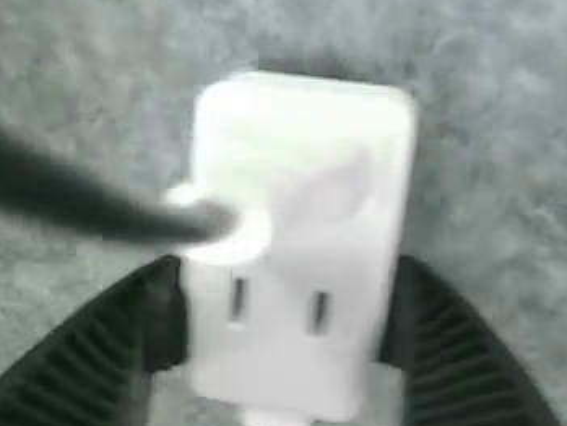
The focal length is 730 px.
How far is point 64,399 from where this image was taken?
0.308ft

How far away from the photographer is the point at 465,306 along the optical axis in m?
0.11

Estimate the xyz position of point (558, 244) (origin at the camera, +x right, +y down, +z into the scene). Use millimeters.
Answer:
(47, 5, 126)

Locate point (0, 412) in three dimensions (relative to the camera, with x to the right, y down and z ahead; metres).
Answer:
(-0.034, 0.024, 0.090)

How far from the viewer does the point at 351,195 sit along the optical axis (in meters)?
0.10

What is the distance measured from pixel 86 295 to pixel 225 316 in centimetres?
2.9

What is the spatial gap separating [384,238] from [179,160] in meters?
0.04

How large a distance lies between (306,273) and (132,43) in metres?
0.05

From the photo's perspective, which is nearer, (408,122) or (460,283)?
(408,122)

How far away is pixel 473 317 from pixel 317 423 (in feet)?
0.14

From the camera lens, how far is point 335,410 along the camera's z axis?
0.383 feet

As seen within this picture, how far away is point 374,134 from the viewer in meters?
0.10

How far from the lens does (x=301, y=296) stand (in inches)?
4.37

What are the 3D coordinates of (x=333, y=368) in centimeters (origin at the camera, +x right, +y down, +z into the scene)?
(0.8, 2.4, 11.4)

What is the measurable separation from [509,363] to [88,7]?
82 millimetres

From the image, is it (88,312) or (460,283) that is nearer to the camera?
(88,312)

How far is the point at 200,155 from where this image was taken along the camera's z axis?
10.6 cm

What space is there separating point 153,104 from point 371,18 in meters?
0.04

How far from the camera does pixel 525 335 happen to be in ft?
0.43

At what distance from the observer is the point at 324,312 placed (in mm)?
111
